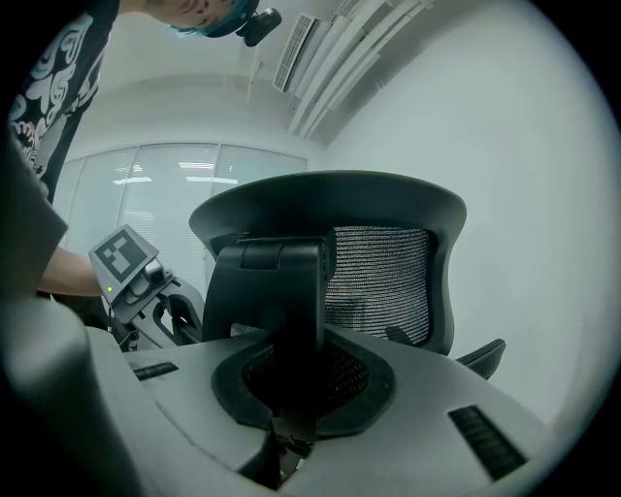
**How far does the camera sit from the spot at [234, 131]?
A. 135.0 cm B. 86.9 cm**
A. 135.0 cm

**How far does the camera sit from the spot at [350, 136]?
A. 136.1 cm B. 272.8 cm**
A. 136.1 cm

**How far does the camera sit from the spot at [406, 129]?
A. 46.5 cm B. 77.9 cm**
B. 77.9 cm

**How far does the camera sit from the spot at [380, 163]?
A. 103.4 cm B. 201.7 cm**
A. 103.4 cm

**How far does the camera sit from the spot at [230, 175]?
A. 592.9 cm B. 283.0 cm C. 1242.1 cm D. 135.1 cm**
D. 135.1 cm

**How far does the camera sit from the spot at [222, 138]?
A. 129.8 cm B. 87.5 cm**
A. 129.8 cm

